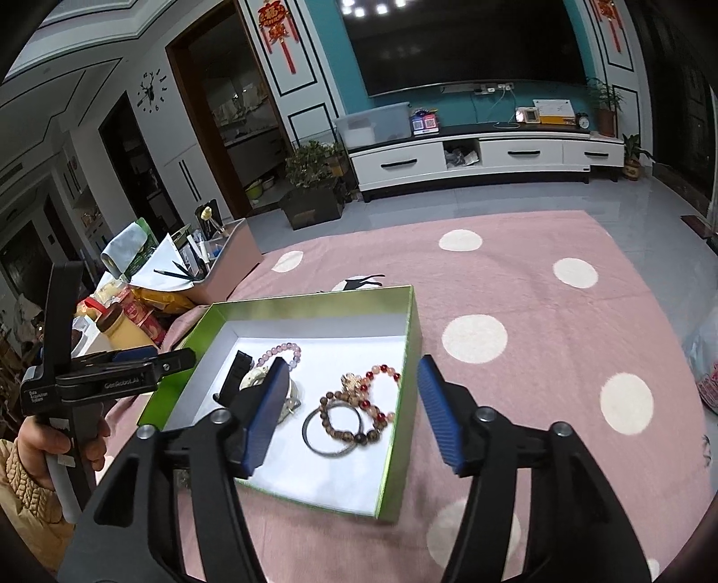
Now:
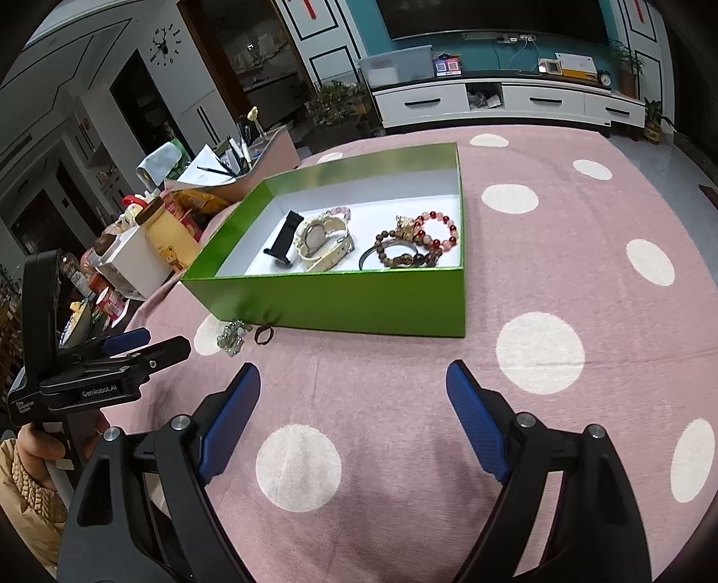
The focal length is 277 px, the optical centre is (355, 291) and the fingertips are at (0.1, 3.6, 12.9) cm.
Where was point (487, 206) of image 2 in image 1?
[446, 352]
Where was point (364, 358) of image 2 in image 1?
[305, 528]
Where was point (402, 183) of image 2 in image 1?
[354, 324]
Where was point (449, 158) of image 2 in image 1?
[402, 304]
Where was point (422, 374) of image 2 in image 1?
[355, 550]
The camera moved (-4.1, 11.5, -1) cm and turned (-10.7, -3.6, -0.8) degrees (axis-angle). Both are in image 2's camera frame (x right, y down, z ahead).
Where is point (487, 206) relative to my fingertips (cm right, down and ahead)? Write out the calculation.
Match in image 1: (446, 352)
Lens distortion: too large to triangulate
Depth ≈ 28.9 cm
Right of the camera ≈ 15.6 cm
Down from the camera ≈ -10.1 cm
Offset = (right, down, depth) - fingertips = (15.6, -10.1, 28.9) - (0.1, 3.6, 12.9) = (15.5, -13.7, 16.0) cm
Is that point where the fingertips would close? no
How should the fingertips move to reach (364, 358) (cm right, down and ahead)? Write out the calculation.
Match in image 1: (305, 528)
Lens distortion: too large to triangulate
Depth ≈ 21.6 cm
Right of the camera ≈ 0.7 cm
Down from the camera ≈ 5.4 cm
Offset = (right, down, depth) - fingertips = (0.7, 5.4, 21.6) - (0.1, 3.6, 12.9) = (0.6, 1.8, 8.7) cm
Is that point where the fingertips would close? no
